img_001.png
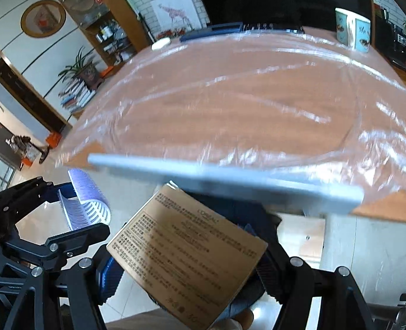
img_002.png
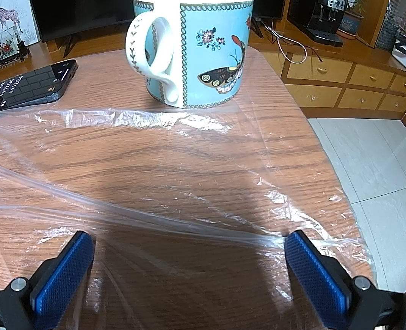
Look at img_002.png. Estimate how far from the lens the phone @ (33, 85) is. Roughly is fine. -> The phone @ (33, 85) has a depth from the camera of 18 cm.
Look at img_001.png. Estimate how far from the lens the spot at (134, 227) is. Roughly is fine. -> Looking through the camera, the spot at (134, 227) is about 7 cm away.
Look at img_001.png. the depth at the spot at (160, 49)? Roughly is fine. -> The camera is separated from the spot at (160, 49) by 42 cm.
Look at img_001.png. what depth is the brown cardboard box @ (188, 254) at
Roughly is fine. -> In camera coordinates, the brown cardboard box @ (188, 254) has a depth of 6 cm.
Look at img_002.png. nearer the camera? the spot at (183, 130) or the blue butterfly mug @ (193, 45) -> Of the two, the spot at (183, 130) and the blue butterfly mug @ (193, 45), the one nearest the camera is the blue butterfly mug @ (193, 45).
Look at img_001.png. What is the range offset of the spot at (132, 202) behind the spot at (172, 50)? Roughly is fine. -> Relative to the spot at (172, 50), the spot at (132, 202) is further back by 71 cm.
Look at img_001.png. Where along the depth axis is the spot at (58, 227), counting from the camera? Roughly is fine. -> The camera sees the spot at (58, 227) at a depth of 133 cm.
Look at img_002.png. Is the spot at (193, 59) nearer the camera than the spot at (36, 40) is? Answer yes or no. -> yes
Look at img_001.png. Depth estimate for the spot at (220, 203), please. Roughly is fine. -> The spot at (220, 203) lies at roughly 34 cm from the camera.
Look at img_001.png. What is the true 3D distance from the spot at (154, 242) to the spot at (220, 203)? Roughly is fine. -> The spot at (154, 242) and the spot at (220, 203) sit about 28 cm from each other.
